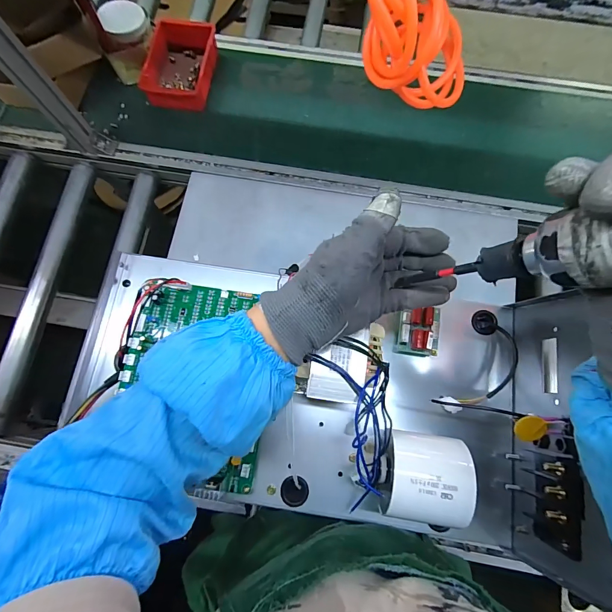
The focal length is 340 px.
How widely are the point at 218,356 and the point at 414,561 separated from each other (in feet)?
0.602

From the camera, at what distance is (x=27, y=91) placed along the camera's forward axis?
0.588 metres

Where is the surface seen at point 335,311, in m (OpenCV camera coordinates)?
(0.021, 0.004, 0.240)

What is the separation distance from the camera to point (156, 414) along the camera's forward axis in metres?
0.222

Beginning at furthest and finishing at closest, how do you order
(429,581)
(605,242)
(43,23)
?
(43,23) → (429,581) → (605,242)

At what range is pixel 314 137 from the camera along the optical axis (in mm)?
771

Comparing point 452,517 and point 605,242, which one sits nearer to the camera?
point 605,242

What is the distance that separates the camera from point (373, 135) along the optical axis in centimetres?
74.8

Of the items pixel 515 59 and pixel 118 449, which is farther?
pixel 515 59

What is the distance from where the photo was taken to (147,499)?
8.99 inches

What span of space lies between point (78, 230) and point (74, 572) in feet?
2.543

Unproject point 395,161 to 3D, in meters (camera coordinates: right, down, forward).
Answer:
(0.199, -0.320, 0.750)

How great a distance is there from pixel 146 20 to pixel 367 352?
0.859 meters

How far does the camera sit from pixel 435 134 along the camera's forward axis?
706 mm

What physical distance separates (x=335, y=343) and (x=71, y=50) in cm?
80.5

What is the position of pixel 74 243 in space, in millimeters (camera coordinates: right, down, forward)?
(-528, -142, 770)

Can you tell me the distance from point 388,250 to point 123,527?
0.842 feet

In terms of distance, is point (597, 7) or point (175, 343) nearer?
point (175, 343)

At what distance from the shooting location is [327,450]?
0.378 m

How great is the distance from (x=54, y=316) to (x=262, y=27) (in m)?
0.933

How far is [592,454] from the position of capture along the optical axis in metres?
0.190

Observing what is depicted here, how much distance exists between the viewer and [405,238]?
26.9 centimetres

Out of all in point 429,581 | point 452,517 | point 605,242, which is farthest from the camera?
point 452,517
